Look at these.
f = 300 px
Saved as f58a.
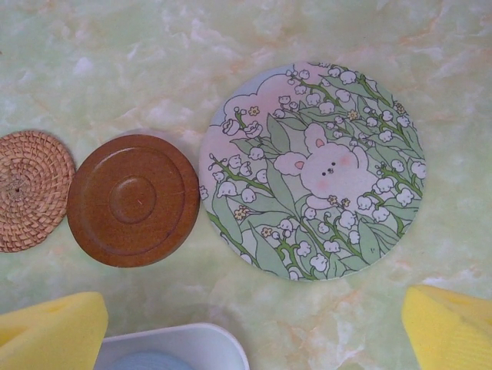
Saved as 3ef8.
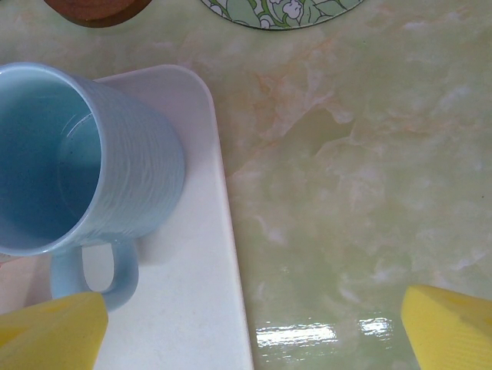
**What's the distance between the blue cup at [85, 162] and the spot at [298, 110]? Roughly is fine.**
~159 millimetres

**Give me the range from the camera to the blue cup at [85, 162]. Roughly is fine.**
219 millimetres or so.

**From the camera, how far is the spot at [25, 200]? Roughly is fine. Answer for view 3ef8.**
Around 182 millimetres.

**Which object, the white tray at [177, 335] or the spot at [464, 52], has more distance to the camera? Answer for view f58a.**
The spot at [464, 52] is further away.

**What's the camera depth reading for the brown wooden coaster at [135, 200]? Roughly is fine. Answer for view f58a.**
I'd estimate 244 millimetres.

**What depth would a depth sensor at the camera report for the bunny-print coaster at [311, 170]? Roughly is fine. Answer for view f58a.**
Around 239 millimetres.

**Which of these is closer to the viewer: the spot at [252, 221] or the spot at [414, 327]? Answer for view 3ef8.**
The spot at [414, 327] sits closer.

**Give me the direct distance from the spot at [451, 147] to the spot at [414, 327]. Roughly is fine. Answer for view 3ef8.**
Best guess: 152 millimetres.

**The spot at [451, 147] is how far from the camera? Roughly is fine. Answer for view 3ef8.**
Approximately 195 millimetres.

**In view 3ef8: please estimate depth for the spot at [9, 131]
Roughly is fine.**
The depth is 172 millimetres.

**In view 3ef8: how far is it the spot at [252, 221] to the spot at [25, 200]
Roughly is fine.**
roughly 144 millimetres

